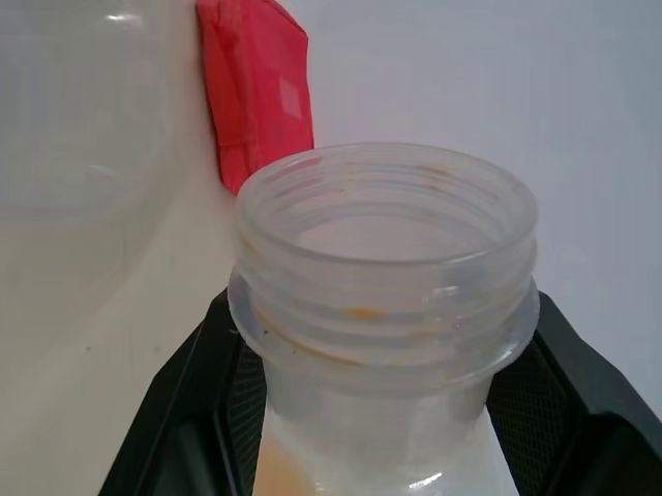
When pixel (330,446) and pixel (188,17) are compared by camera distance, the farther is pixel (188,17).
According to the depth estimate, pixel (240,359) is 6.4 cm from the camera.
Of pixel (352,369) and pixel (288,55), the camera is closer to pixel (352,369).
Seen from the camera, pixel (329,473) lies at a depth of 8.6 cm.
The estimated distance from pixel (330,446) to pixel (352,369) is 2.5 cm.
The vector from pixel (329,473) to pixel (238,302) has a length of 4.5 cm.
